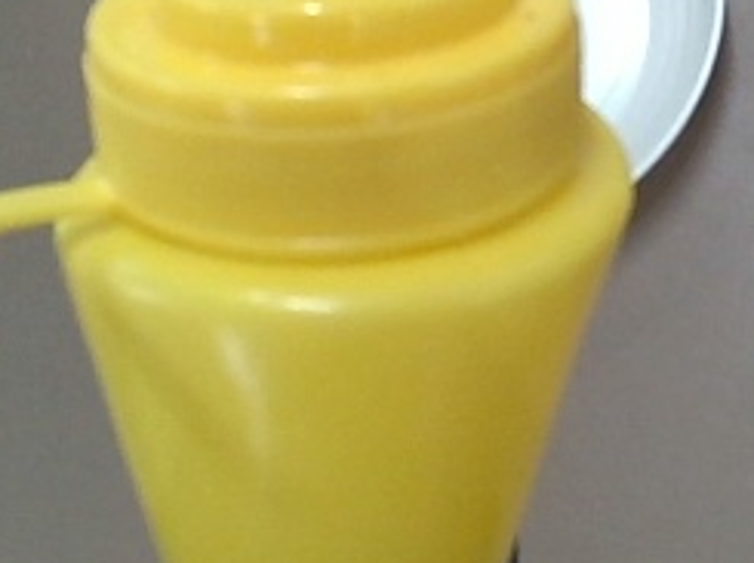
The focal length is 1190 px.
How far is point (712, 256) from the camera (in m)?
0.432
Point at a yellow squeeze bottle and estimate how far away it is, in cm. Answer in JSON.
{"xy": [340, 269], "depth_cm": 7.9}
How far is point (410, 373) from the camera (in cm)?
7.9
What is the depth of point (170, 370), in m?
0.079
